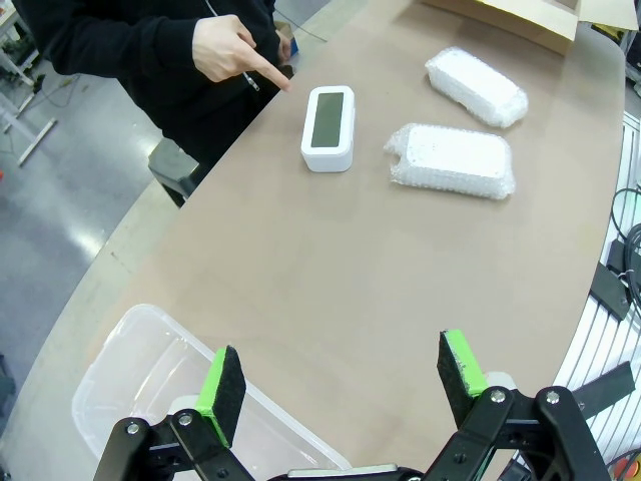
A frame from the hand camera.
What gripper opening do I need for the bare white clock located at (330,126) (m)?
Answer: 0.073 metres
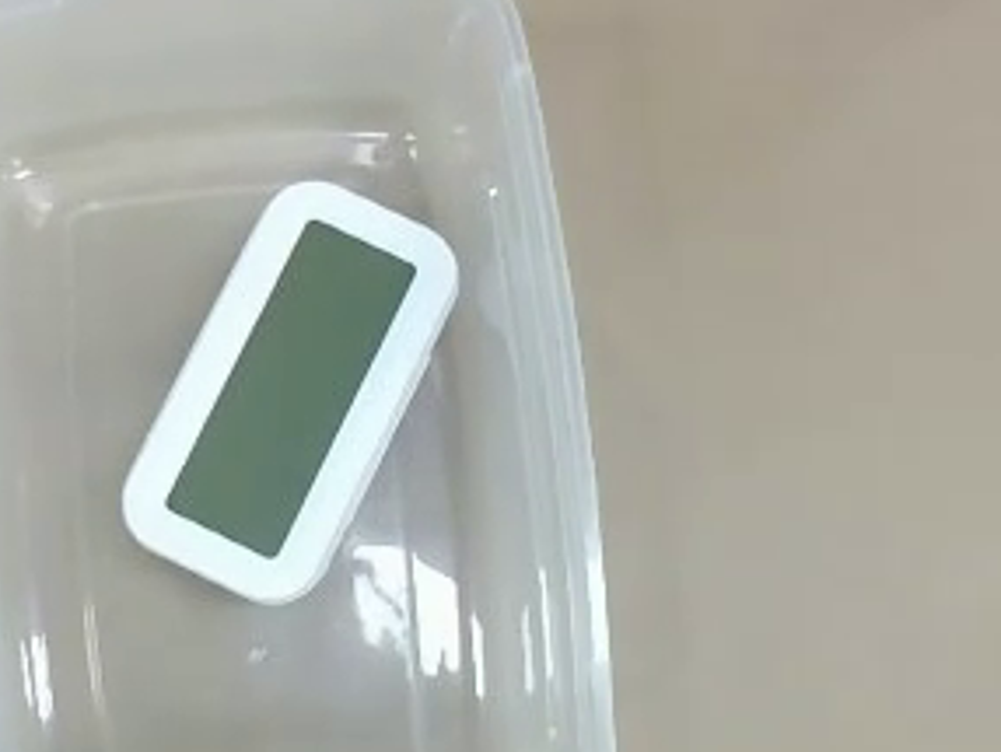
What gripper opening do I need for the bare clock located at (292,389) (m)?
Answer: 0.075 metres
